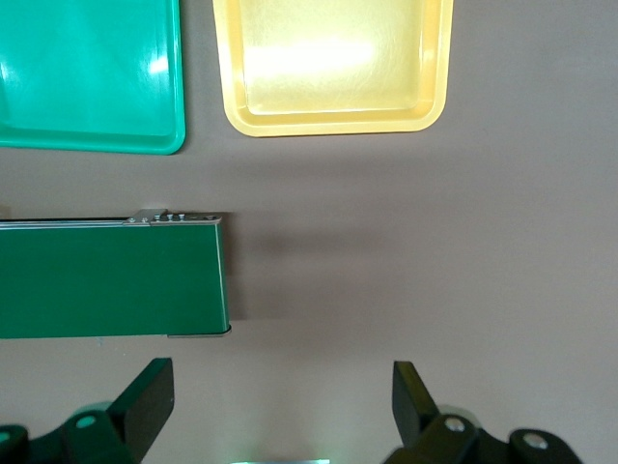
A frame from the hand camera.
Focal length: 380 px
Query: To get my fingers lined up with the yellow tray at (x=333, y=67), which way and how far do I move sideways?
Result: 41mm to the right
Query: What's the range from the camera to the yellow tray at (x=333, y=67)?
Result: 454mm
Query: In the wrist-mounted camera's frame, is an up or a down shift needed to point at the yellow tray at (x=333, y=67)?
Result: Up
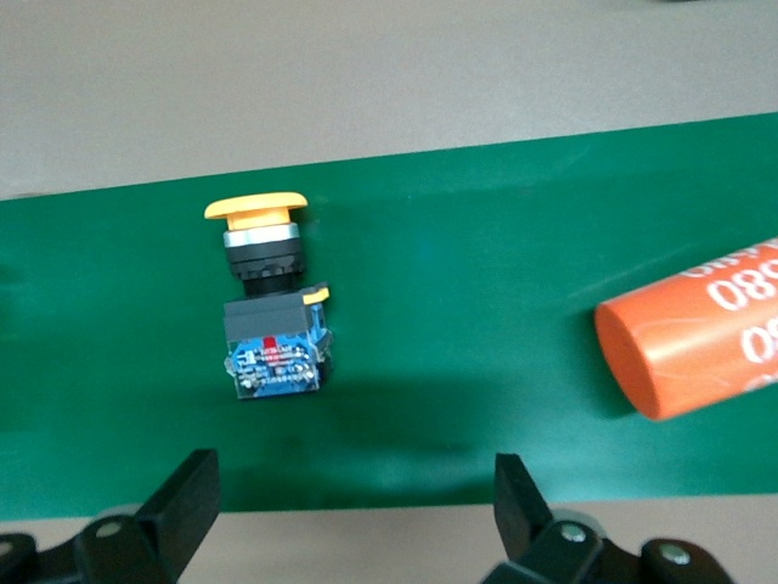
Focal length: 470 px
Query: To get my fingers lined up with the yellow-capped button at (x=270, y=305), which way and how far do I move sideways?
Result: 35mm to the left
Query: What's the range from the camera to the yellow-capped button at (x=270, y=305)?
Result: 180mm
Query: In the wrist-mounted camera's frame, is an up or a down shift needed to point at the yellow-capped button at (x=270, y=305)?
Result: Up
